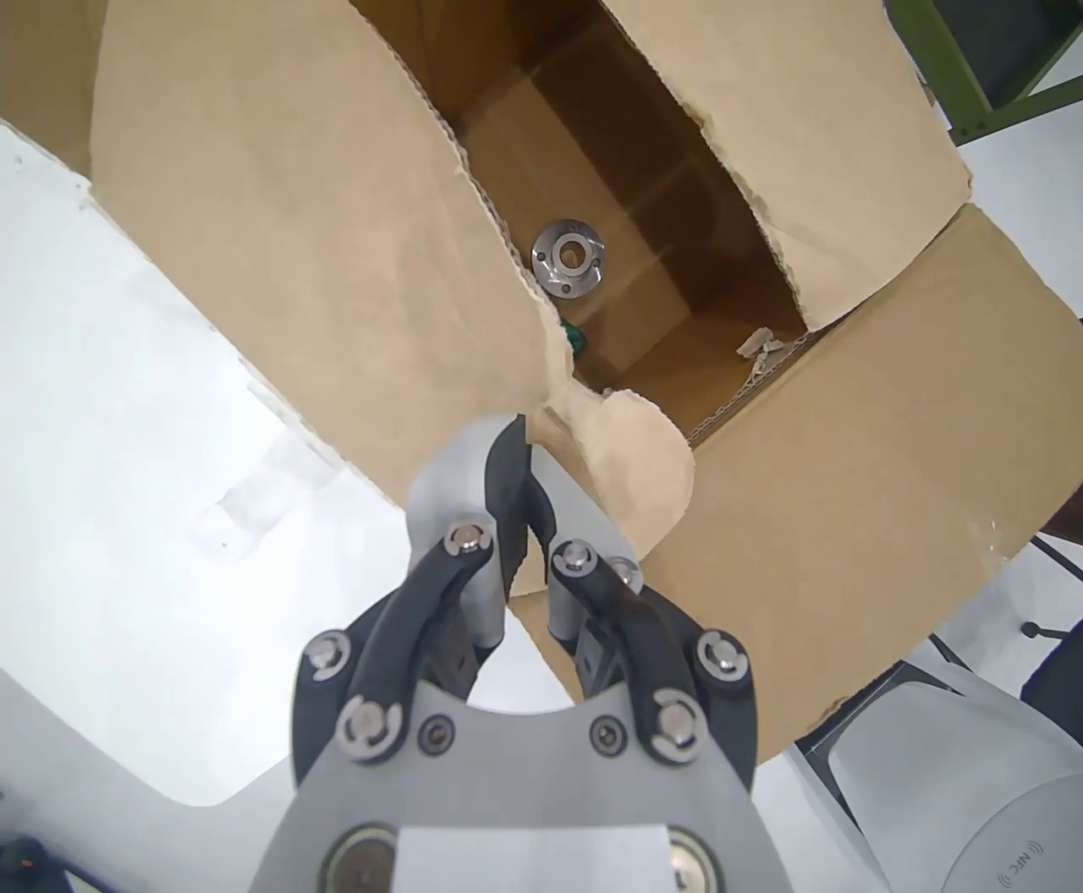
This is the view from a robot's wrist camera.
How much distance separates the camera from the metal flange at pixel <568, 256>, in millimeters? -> It's roughly 302 millimeters from the lens.
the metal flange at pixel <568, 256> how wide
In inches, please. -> 2.3 inches
